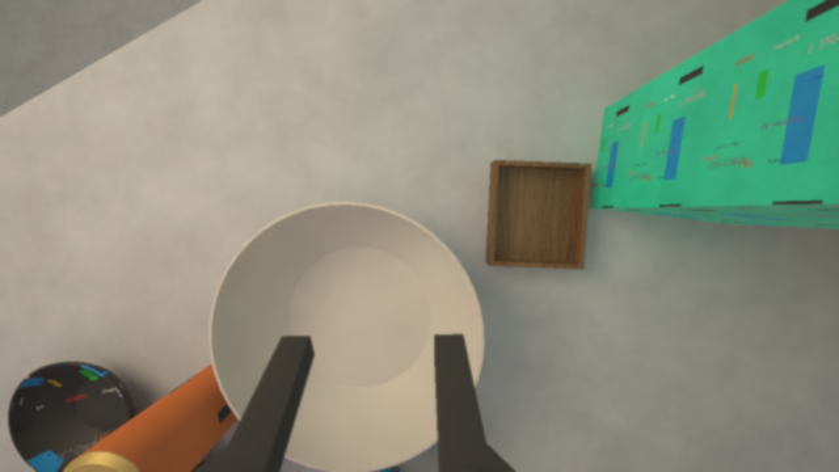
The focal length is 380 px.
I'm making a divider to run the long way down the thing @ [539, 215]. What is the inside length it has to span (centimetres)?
around 8cm

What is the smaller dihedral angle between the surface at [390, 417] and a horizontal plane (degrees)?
around 50°

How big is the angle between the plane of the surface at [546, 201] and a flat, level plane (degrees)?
around 0°

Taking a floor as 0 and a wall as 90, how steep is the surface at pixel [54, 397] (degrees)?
around 43°

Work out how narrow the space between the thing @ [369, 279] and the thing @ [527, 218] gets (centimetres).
around 3cm

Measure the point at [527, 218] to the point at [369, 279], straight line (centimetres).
around 15cm

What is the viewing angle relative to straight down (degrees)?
around 4°

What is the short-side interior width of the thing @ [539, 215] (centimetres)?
around 7cm

